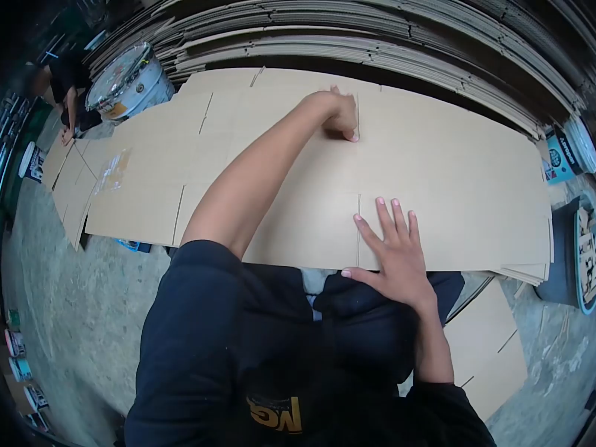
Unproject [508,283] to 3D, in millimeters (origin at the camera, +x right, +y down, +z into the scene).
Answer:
(752, 213, 544)

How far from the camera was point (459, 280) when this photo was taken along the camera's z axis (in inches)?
17.40

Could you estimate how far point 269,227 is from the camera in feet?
1.314

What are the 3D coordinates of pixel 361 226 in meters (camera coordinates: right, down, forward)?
(0.105, 0.005, 0.367)

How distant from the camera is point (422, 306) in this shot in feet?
0.961

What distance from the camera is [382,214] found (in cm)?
36.9

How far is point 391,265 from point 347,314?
183mm

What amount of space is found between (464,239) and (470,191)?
0.105 meters

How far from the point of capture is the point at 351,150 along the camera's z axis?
0.410 meters

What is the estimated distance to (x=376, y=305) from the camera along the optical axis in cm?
44.1

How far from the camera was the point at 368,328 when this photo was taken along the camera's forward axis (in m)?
0.425

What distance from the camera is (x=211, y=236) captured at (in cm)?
20.9

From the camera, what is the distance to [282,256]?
1.266 ft

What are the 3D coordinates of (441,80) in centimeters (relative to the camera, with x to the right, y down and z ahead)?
(35.9, -37.8, 42.0)

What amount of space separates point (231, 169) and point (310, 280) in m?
0.456
